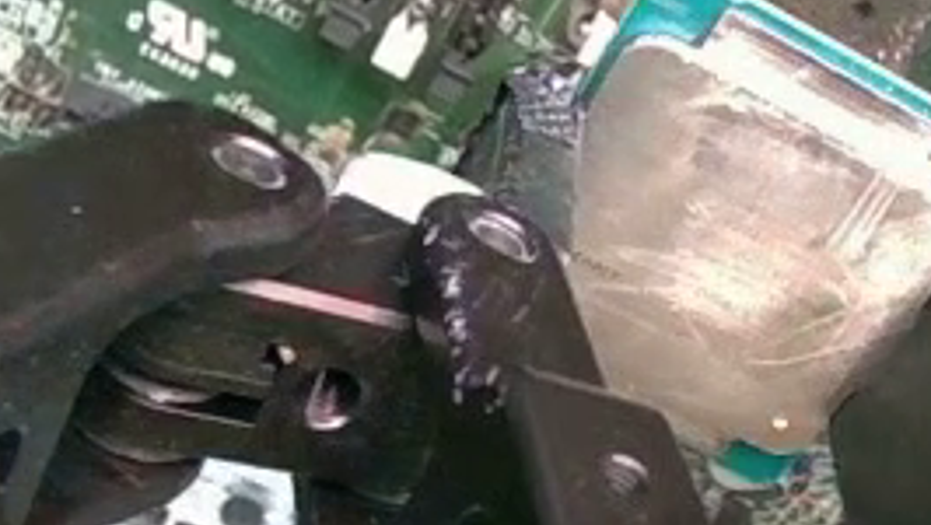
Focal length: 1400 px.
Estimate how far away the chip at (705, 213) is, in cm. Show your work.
Physical size: about 3.9 cm
Opposite edges: (579, 140), (897, 324)
Size in pixels = sqrt((897 - 579)^2 + (324 - 140)^2) = 367 px
Distance from the camera = focal length * physical size / size in pixels = 1400 * 3.9 / 367 = 14.9 cm
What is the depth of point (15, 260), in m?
0.082
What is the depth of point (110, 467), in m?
0.097
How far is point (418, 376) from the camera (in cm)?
10.6
